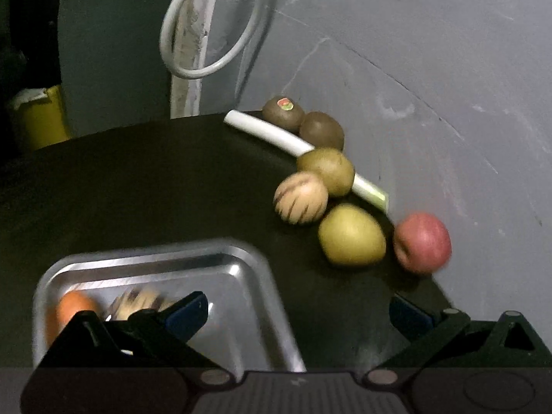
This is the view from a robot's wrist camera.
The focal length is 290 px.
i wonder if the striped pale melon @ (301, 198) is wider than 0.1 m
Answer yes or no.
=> No.
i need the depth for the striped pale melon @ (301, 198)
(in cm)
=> 26.6 cm.
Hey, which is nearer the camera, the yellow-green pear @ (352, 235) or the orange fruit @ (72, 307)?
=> The orange fruit.
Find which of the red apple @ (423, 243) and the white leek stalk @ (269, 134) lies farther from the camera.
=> The white leek stalk.
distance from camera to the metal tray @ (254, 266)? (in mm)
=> 237 mm.
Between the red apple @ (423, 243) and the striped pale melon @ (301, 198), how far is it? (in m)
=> 0.129 m.
